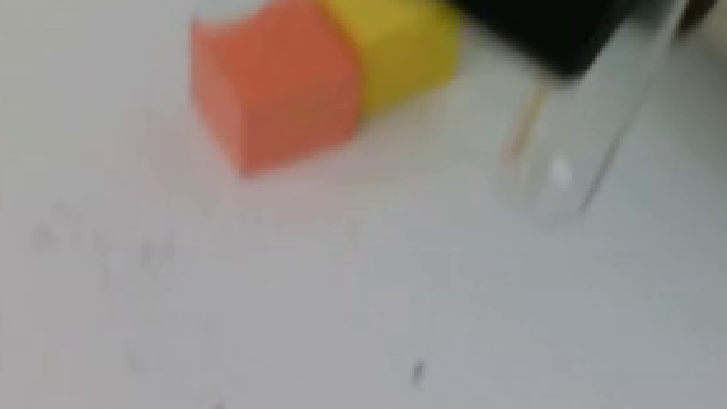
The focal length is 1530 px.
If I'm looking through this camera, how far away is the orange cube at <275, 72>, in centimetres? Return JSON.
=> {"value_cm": 40.7}
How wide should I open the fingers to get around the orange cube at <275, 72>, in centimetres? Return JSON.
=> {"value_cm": 4.6}
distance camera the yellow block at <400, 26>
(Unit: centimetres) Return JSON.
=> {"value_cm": 42.8}
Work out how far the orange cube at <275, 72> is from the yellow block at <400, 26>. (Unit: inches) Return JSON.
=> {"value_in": 1.5}
